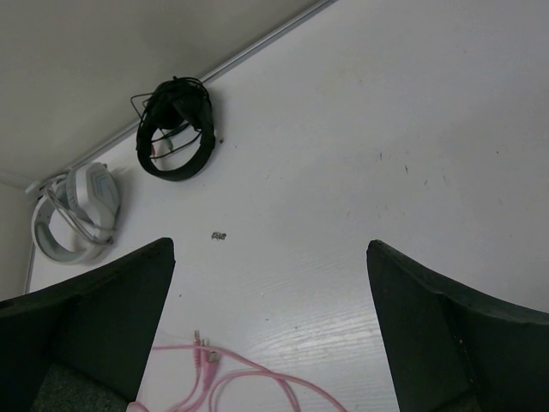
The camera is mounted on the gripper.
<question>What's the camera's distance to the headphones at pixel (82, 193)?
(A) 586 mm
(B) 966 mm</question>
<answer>A</answer>
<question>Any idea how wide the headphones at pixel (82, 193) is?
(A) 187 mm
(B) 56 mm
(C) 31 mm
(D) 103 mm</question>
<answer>A</answer>
